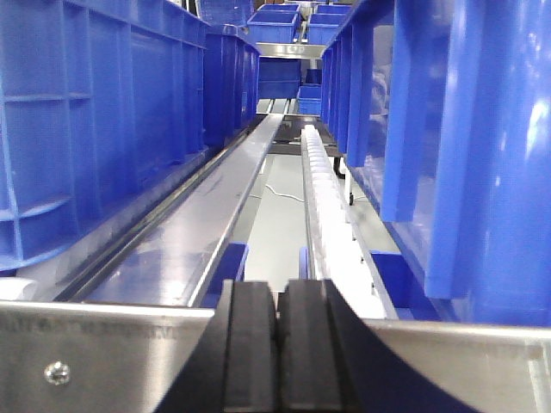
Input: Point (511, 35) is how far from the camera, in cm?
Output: About 13.8 cm.
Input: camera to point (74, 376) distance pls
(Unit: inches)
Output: About 6.3 in.
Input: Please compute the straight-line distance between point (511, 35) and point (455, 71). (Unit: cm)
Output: About 2.2 cm.
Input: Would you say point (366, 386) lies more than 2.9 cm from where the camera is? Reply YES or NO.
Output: YES.
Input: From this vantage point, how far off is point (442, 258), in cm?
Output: About 18.7 cm.
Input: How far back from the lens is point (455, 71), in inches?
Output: About 6.2 in.
